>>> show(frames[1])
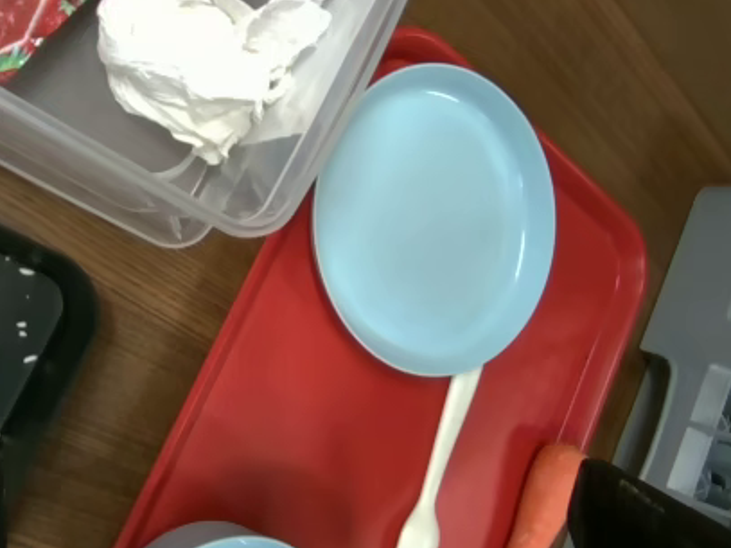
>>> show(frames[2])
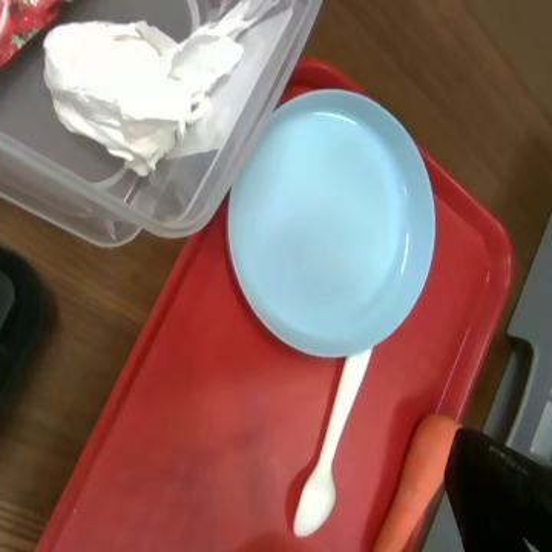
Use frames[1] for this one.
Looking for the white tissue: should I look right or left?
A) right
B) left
B
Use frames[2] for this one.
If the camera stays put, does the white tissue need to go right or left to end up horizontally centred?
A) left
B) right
B
